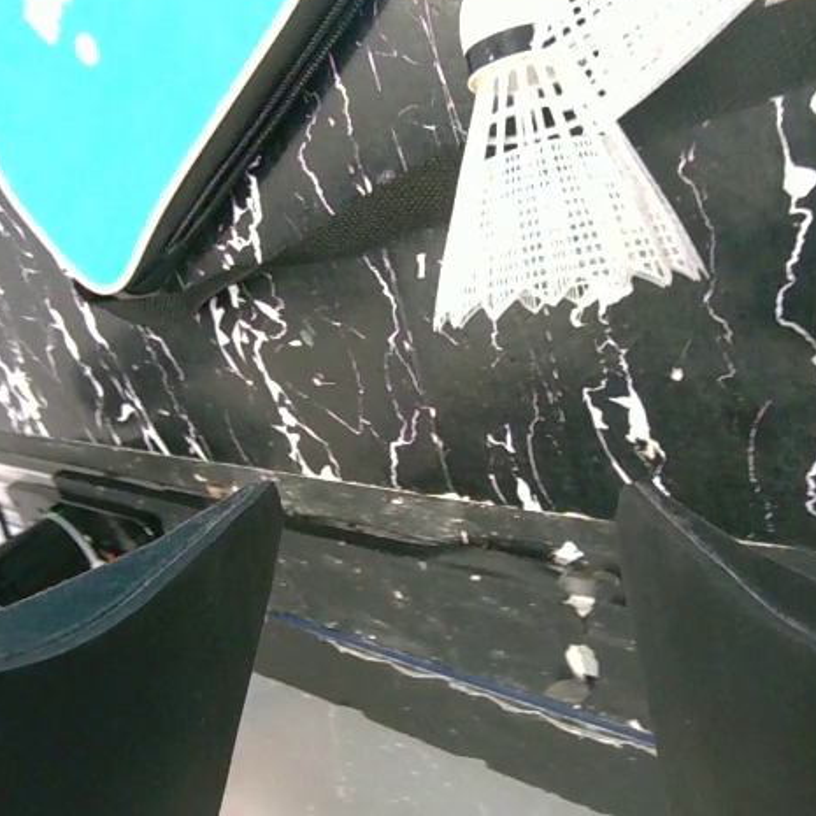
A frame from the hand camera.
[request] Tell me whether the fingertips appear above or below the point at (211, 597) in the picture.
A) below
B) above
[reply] B
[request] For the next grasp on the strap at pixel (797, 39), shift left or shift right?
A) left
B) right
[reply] B
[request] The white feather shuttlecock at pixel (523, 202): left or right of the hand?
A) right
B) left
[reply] A
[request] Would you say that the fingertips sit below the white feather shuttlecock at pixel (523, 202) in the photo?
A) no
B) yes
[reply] B
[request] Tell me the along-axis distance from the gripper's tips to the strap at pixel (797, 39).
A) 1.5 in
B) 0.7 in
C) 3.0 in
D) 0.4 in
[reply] C
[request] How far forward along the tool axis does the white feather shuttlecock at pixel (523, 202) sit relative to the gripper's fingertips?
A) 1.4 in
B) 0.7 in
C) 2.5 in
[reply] C
